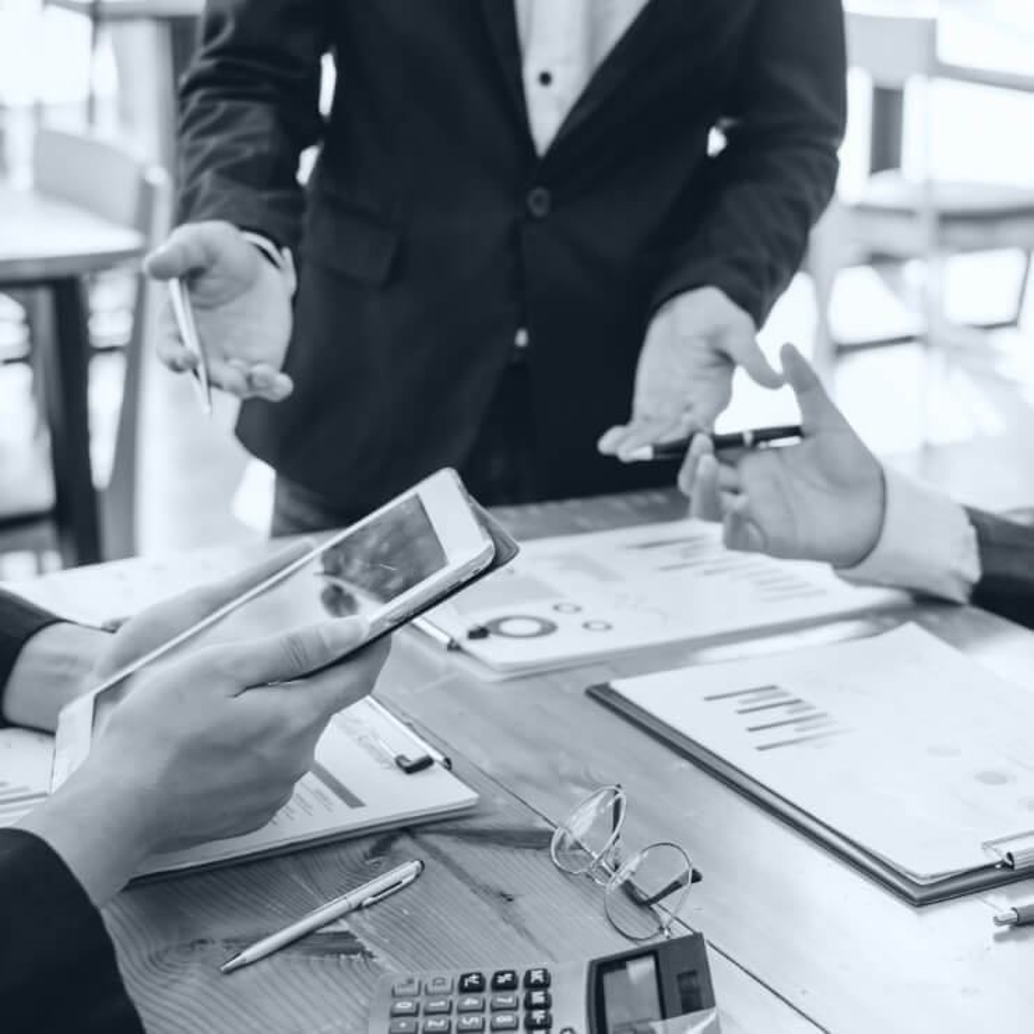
- The white pen near <329, 914> from the black pen near <718, 442>, distance? Round it.
- 0.5 m
- Find the distance between the white pen near <329, 914> and the camera. Round it.
- 1.1 m
- How far is it from the calculator near <558, 995> over to the white tablet near <327, 587>? Round it.
- 0.3 m
- What's the 3D distance pixel <711, 566> to pixel <220, 64>? Round it.
- 0.5 m
- Which is at a greater distance from the camera, the calculator near <558, 995> or pixel <220, 64>?
- Pixel <220, 64>
- Would you say pixel <63, 600> or the white tablet near <327, 587> is farther from the camera?
- Pixel <63, 600>
- What's the camera's distance to the black pen near <718, 442>? Round it.
- 1.5 m
